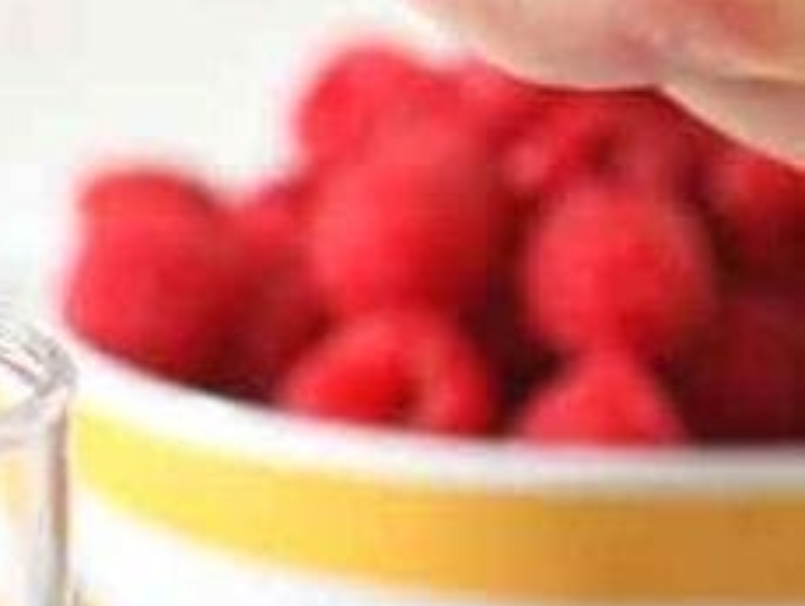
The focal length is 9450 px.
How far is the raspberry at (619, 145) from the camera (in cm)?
99.8
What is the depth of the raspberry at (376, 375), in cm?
98.7
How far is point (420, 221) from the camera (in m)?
0.992
